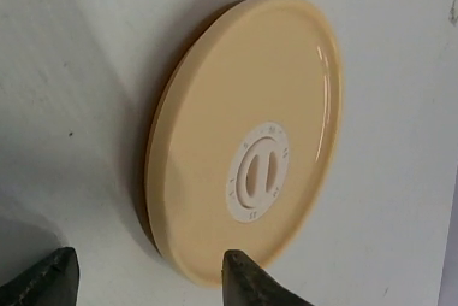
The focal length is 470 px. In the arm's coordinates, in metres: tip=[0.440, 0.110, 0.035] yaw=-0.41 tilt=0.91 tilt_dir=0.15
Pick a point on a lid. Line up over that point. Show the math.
Lid: pixel (247, 117)
Spot straight below the gripper: (106, 238)
Gap right in the picture ≈ 0.059 m
Gap up in the picture ≈ 0.032 m
Picture right, in the arm's axes = (cos(yaw), sin(yaw)) = (cos(-0.41), sin(-0.41)) = (0.917, -0.399)
Picture up, in the arm's axes = (-sin(yaw), cos(yaw)) = (0.399, 0.917)
Move = gap right · picture right + gap up · picture up = 0.059 · (0.917, -0.399) + 0.032 · (0.399, 0.917) = (0.067, 0.006) m
Goal = tip + move = (0.440, 0.110) + (0.067, 0.006) = (0.507, 0.116) m
Distance to move = √(0.067² + 0.006²) = 0.067 m
Lined up before the move (within 0.02 m)? 0.067 ≥ 0.02, so no
